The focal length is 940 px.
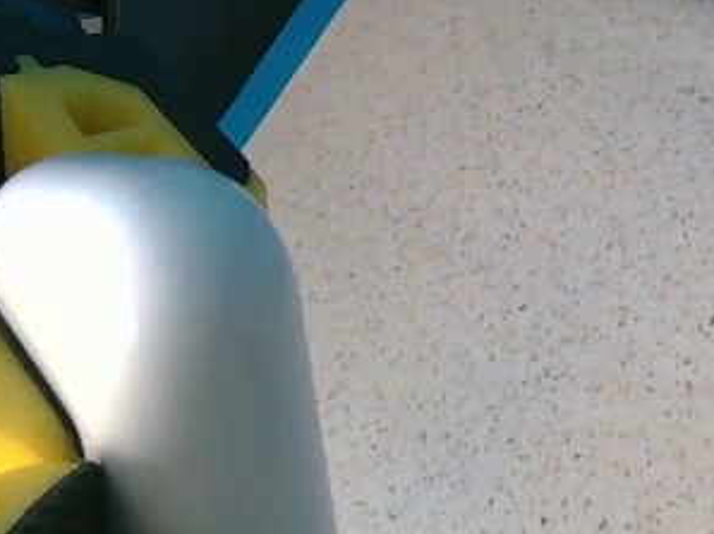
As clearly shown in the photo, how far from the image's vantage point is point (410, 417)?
1.493ft

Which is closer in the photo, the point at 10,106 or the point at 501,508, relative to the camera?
the point at 10,106

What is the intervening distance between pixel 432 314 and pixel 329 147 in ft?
0.559

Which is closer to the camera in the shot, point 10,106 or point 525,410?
point 10,106

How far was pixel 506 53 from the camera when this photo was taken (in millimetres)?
514

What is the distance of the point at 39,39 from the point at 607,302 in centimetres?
30.8

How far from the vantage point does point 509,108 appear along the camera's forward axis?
494 mm

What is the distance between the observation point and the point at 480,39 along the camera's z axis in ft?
1.756

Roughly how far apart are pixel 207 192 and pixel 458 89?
45.7 centimetres

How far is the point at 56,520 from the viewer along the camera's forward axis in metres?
0.085

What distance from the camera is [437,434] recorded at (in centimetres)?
44.0

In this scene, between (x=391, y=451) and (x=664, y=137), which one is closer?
(x=664, y=137)

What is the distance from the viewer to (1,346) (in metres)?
0.100

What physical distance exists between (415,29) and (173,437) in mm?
527

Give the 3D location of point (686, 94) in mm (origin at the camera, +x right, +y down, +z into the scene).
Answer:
(150, -78, 414)

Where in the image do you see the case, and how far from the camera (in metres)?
(156, 415), 0.089 metres

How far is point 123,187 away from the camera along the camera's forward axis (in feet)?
0.298

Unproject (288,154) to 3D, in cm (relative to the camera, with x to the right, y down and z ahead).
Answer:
(-4.5, -7.6, 63.0)
